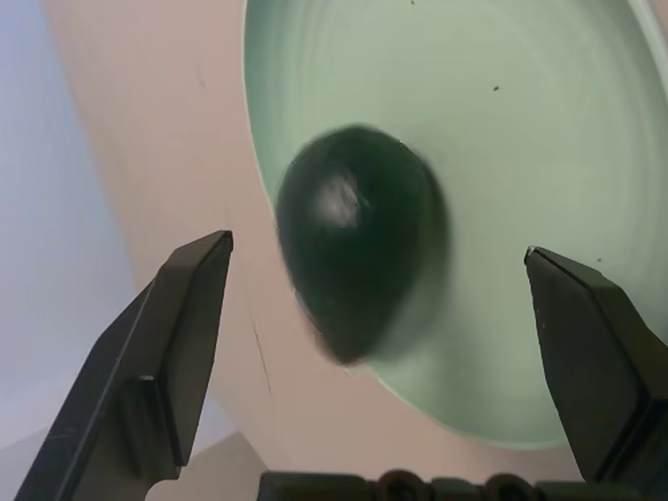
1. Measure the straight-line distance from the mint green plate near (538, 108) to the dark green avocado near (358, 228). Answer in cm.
7 cm
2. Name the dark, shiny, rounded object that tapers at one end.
It looks like an avocado.
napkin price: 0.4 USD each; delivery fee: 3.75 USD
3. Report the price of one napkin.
One napkin costs 0.4 USD.
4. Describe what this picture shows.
A dark green avocado-like object sits at the edge of a pale green plate on a beige surface, between the two black fingers of a gripper.
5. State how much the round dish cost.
Can't tell from the photo.
